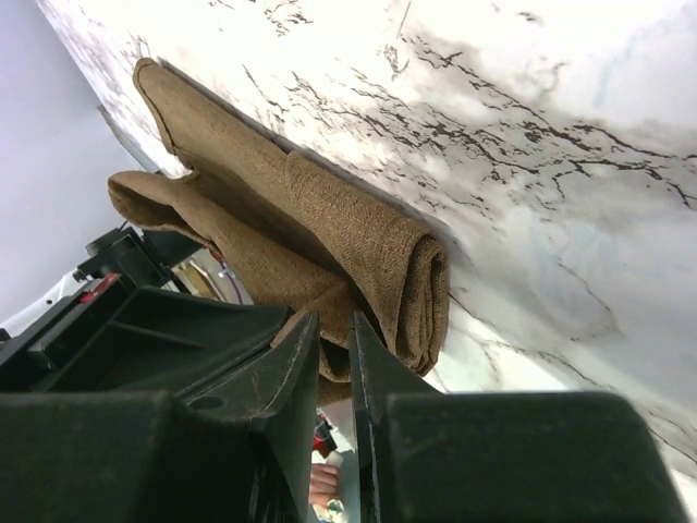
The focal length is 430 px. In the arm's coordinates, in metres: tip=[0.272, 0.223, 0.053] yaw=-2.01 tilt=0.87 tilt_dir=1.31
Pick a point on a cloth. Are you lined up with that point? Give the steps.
Cloth: pixel (342, 245)
Going straight down, the gripper lands at: (377, 286)
Gap right in the picture ≈ -0.020 m
Gap up in the picture ≈ 0.004 m
Picture right, in the arm's axes = (cos(yaw), sin(yaw)) = (cos(-2.01), sin(-2.01)) = (-0.425, -0.905)
Picture up, in the arm's axes = (-sin(yaw), cos(yaw)) = (0.905, -0.425)
Move = gap right × picture right + gap up × picture up = -0.020 × (-0.425, -0.905) + 0.004 × (0.905, -0.425) = (0.012, 0.016) m
Goal = tip + move = (0.272, 0.223) + (0.012, 0.016) = (0.284, 0.239) m
Distance to move = √(0.012² + 0.016²) = 0.02000 m
Lined up (within 0.02 m)? 0.02000 ≥ 0.02, so no
